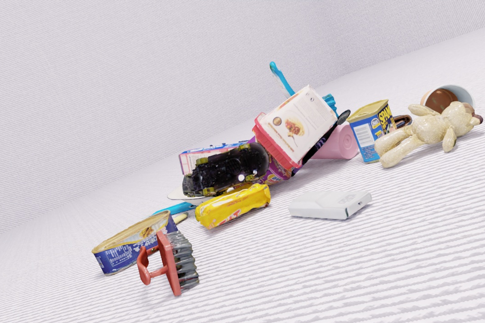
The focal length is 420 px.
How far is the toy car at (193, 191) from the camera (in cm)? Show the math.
Opposite edges: (183, 176), (221, 194)
Real span ≈ 8.1 cm
Apparent span = sqrt((221 - 183)^2 + (194 - 176)^2) = 42 px
Depth = focal length * real span / apparent span = 420 * 8.1 / 42 = 81.0 cm
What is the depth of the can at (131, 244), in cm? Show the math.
Opposite edges: (98, 264), (174, 222)
Real span ≈ 15.2 cm
Apparent span = sqrt((174 - 98)^2 + (264 - 222)^2) = 87 px
Depth = focal length * real span / apparent span = 420 * 15.2 / 87 = 73.4 cm
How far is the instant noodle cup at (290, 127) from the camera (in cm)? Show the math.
Opposite edges: (321, 97), (268, 152)
Real span ≈ 13.7 cm
Apparent span = sqrt((321 - 268)^2 + (152 - 97)^2) = 76 px
Depth = focal length * real span / apparent span = 420 * 13.7 / 76 = 75.7 cm
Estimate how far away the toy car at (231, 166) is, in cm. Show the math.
Opposite edges: (182, 185), (269, 157)
Real span ≈ 16.4 cm
Apparent span = sqrt((269 - 182)^2 + (185 - 157)^2) = 91 px
Depth = focal length * real span / apparent span = 420 * 16.4 / 91 = 75.7 cm
